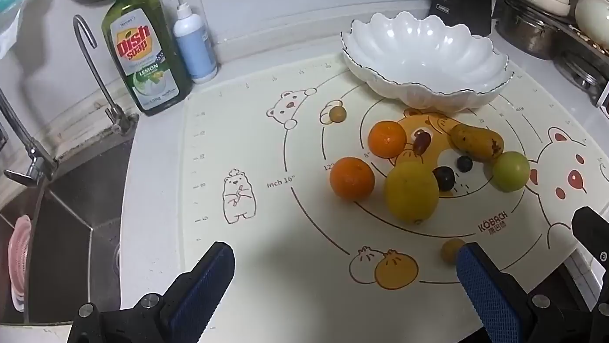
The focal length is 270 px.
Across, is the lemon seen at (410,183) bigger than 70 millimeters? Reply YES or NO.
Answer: NO.
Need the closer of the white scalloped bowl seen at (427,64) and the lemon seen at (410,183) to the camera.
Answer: The lemon.
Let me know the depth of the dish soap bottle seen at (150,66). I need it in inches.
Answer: About 13.2 inches.
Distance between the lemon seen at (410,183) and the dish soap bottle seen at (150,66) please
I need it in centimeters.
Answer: About 43.3 centimeters.
